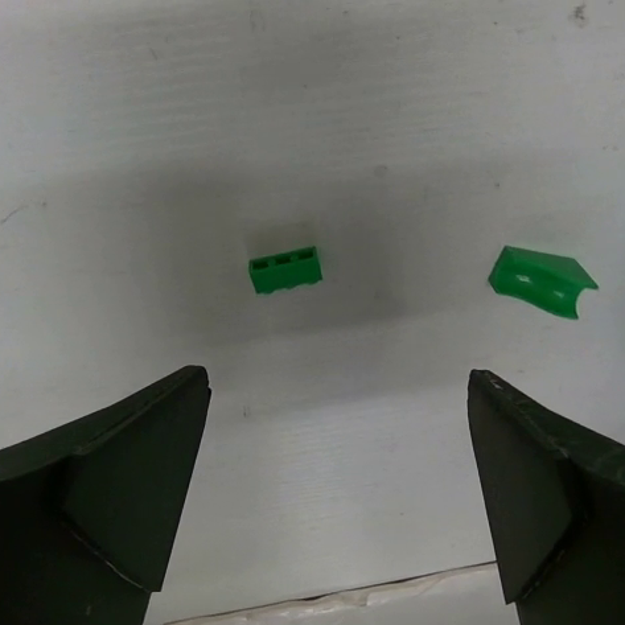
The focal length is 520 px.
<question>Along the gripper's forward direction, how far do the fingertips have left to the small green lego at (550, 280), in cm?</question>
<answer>It's 5.2 cm.</answer>
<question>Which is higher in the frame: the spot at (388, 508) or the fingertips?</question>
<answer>The fingertips are higher in the frame.</answer>
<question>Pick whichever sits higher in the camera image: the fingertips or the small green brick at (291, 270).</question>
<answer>In the camera image, the small green brick at (291, 270) appears higher than the fingertips.</answer>
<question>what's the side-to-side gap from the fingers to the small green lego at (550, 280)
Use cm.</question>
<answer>Approximately 7.8 cm to the right.</answer>
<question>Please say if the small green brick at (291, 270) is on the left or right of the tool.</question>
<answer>Pretty sure it's left.</answer>
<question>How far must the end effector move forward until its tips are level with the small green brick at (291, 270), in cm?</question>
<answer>That'd be 4.4 cm.</answer>
